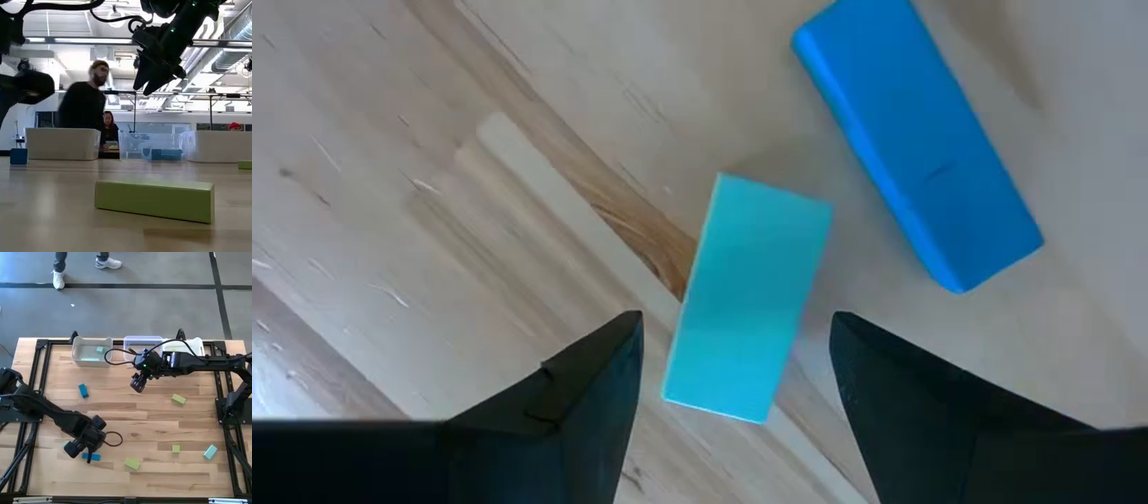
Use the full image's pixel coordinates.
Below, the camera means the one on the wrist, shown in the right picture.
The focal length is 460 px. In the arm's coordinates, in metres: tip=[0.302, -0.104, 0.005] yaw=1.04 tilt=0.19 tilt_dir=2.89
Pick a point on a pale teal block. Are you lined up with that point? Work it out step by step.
Pale teal block: pixel (749, 295)
Where the gripper would land: (745, 333)
Offset right in the image: about 0.001 m
Offset up in the image: about 0.010 m
Image right, in the arm's axes = (cos(yaw), sin(yaw)) = (cos(1.04), sin(1.04)) = (0.506, 0.862)
Image up, in the arm's axes = (-sin(yaw), cos(yaw)) = (-0.862, 0.506)
Move = offset right * image right + offset up * image up = 0.001 * (0.506, 0.862) + 0.010 * (-0.862, 0.506) = (-0.008, 0.006) m
Target = tip + move = (0.302, -0.104) + (-0.008, 0.006) = (0.294, -0.098) m
Length of the move = sqrt((-0.008)^2 + 0.006^2) = 0.010 m
Lined up (within 0.02 m)? 0.010 < 0.02, so yes
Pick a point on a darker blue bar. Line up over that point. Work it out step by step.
Darker blue bar: pixel (914, 142)
Where the gripper would land: (745, 333)
Offset right in the image: about 0.038 m
Offset up in the image: about 0.046 m
Image right, in the arm's axes = (cos(yaw), sin(yaw)) = (cos(1.04), sin(1.04)) = (0.506, 0.862)
Image up, in the arm's axes = (-sin(yaw), cos(yaw)) = (-0.862, 0.506)
Move = offset right * image right + offset up * image up = 0.038 * (0.506, 0.862) + 0.046 * (-0.862, 0.506) = (-0.020, 0.056) m
Target = tip + move = (0.302, -0.104) + (-0.020, 0.056) = (0.282, -0.048) m
Length of the move = sqrt((-0.020)^2 + 0.056^2) = 0.059 m
Lined up already (within 0.02 m)? 0.059 >= 0.02, so no
